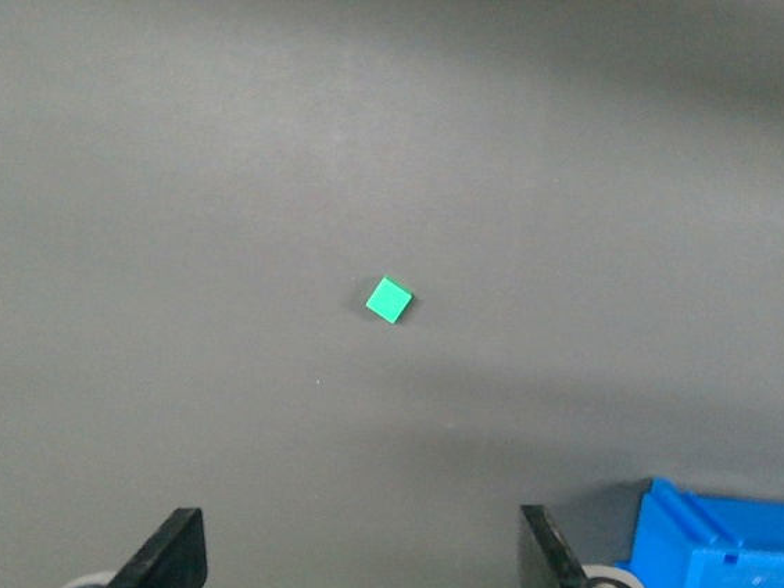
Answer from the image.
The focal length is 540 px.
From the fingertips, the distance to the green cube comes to 42.7 cm.
